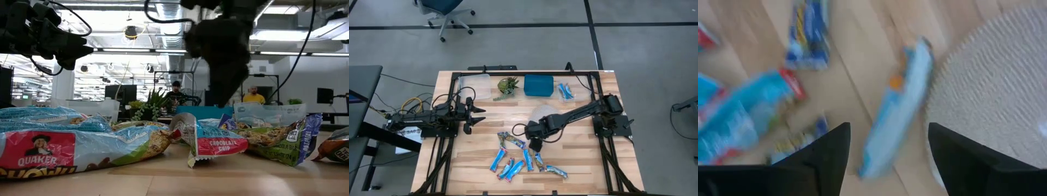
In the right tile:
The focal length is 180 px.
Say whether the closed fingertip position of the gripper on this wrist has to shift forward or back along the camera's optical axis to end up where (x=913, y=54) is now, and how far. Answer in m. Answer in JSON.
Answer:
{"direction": "forward", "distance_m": 0.021}

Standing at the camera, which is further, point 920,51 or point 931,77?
point 931,77

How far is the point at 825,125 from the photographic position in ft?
0.520

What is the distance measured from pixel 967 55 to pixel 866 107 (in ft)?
0.300

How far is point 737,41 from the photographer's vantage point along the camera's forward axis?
6.27 inches

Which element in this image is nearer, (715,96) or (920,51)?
(920,51)

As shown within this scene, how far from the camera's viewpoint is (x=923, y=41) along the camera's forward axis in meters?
0.146

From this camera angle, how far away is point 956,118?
0.470ft

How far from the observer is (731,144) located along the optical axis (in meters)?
0.149

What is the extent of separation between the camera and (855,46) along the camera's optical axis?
15.1 cm

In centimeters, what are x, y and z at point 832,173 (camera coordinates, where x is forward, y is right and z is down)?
(7.3, -1.7, 3.1)

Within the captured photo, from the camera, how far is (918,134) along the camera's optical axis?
0.154 m

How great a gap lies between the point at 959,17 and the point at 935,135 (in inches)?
4.08

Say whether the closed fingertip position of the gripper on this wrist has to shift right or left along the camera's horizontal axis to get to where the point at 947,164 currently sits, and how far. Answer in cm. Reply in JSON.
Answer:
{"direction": "right", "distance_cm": 2.5}

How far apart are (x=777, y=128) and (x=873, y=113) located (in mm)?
92

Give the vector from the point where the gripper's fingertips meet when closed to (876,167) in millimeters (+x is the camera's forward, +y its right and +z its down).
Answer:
(31, -8, 36)

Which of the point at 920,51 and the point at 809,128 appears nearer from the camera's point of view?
the point at 920,51

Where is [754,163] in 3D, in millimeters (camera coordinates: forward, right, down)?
(170, -115, 62)

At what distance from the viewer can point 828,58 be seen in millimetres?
149

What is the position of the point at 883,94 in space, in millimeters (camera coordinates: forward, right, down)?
(153, 9, -4)

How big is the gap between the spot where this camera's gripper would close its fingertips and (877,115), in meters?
0.047

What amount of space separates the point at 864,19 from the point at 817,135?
10.7cm

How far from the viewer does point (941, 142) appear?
89 mm

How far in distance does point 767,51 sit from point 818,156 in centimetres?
13.6

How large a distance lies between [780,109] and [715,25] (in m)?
0.102
